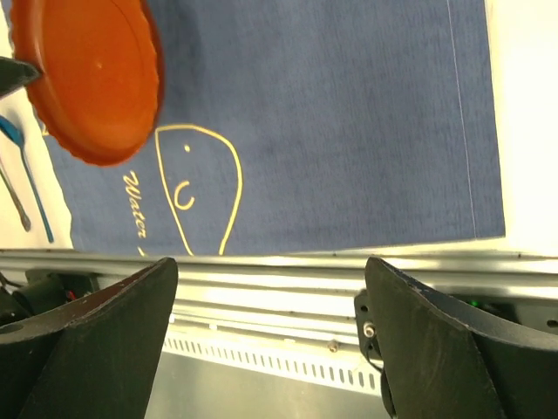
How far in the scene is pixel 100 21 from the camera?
0.901 feet

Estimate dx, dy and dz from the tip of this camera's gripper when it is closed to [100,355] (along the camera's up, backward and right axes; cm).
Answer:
(-1.5, 6.6, -4.0)

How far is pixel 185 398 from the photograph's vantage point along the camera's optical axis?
502 millimetres

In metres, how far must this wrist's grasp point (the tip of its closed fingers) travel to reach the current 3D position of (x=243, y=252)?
0.224

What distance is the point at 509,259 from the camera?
0.274m

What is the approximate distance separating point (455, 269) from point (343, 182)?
123 millimetres

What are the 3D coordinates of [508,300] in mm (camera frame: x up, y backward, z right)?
(-68, -261, 178)

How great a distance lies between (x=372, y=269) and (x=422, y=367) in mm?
50

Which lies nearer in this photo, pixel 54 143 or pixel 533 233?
pixel 533 233

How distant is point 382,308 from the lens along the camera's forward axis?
0.410 feet

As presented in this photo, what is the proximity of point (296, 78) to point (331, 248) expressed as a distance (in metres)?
0.155

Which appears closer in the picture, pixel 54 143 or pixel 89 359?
pixel 89 359

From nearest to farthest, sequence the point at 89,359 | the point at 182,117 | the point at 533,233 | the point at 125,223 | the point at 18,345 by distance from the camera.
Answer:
the point at 18,345, the point at 89,359, the point at 533,233, the point at 182,117, the point at 125,223

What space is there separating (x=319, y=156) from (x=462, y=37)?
134 millimetres

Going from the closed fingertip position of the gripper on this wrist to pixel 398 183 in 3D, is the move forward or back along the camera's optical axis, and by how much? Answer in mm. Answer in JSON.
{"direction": "forward", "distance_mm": 127}

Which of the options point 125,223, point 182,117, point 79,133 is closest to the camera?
point 79,133

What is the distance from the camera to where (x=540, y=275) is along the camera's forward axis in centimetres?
26.5

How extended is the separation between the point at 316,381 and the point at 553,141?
31.2cm

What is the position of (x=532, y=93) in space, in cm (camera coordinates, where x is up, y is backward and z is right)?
(7.8, -22.2, 16.7)

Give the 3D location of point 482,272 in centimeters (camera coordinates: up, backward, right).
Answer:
(-5.1, -28.5, 17.1)

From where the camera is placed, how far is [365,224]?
11.78 inches

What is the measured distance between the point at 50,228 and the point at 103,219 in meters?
0.149

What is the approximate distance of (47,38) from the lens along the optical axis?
0.302m

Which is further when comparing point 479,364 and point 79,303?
point 79,303

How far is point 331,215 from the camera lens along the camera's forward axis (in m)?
0.312

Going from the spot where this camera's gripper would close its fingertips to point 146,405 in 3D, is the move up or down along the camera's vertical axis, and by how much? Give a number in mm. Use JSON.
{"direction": "down", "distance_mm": 44}

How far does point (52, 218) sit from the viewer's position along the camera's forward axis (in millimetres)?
536
